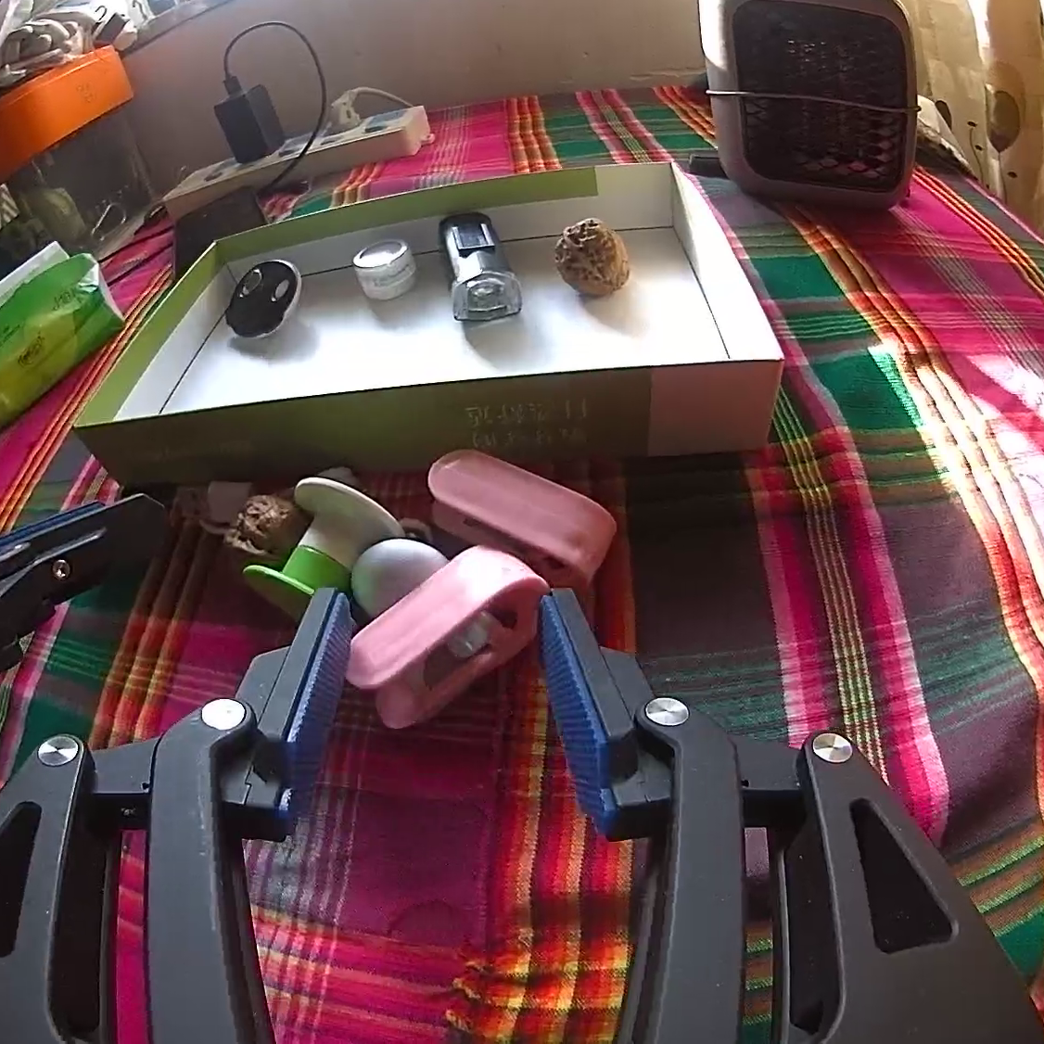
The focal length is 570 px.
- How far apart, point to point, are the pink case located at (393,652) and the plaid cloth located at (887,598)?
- 0.127 meters
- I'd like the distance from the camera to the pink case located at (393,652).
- 0.116 meters
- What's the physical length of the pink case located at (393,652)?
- 0.042 meters
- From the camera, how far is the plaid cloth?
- 0.112 meters
